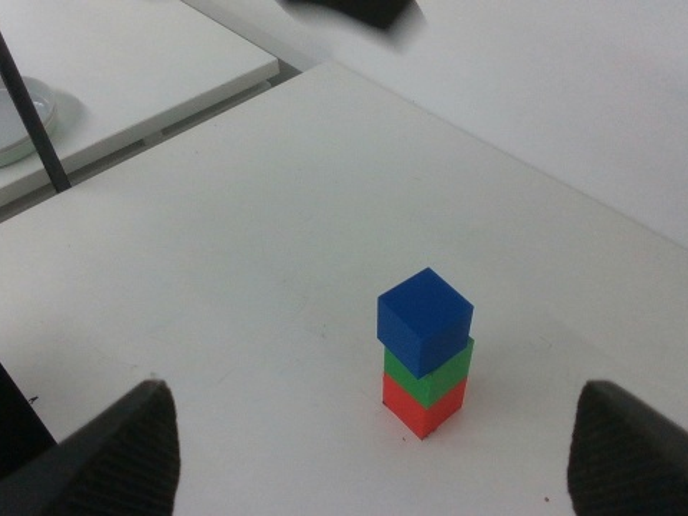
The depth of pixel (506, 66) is 0.74 m.
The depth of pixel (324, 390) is 0.59 m.
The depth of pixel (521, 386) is 0.59 m.
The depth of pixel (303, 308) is 0.65 m.
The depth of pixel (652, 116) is 0.64 m.
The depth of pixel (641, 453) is 0.09 m.
